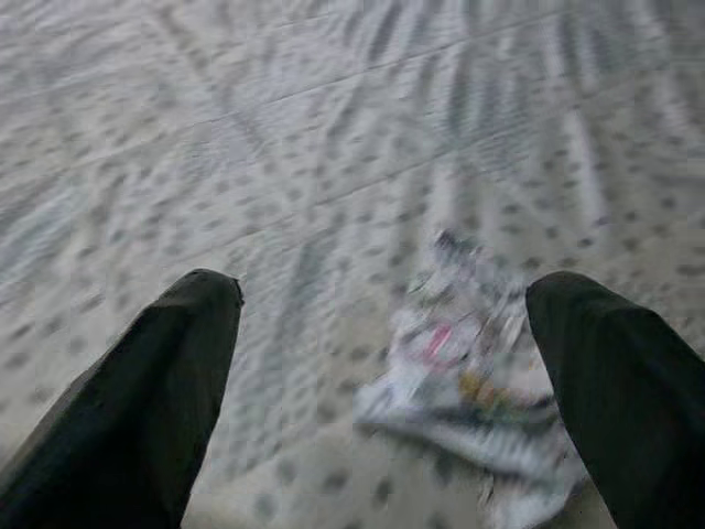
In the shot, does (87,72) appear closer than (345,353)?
No

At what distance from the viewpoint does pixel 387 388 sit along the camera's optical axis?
6.47 inches

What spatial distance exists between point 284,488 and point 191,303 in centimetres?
9.8

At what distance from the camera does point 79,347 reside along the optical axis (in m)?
0.182

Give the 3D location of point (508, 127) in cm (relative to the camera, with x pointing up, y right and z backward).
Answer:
(8.0, 9.4, -26.6)

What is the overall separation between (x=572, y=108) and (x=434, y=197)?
0.125m

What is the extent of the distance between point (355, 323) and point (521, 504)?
0.280ft

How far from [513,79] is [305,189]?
6.69 inches

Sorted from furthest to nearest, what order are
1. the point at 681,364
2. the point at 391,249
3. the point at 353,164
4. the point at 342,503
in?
the point at 353,164, the point at 391,249, the point at 342,503, the point at 681,364

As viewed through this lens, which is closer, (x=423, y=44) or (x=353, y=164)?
(x=353, y=164)

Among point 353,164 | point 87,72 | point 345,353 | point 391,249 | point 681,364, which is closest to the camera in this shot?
point 681,364

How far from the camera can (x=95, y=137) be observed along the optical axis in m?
0.270

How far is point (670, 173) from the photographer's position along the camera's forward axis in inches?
9.43

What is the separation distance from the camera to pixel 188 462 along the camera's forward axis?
7.4cm

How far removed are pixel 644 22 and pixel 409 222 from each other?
0.293 metres

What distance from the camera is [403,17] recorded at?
1.178ft

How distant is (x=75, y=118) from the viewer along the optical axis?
0.929 feet

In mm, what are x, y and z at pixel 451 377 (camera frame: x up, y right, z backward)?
(-39, 34, -153)

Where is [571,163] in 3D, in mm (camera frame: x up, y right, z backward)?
(54, 121, -245)

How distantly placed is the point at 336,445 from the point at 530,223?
0.139m

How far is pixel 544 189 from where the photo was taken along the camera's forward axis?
23.3 cm

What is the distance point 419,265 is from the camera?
0.667ft

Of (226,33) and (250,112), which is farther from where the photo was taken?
(226,33)
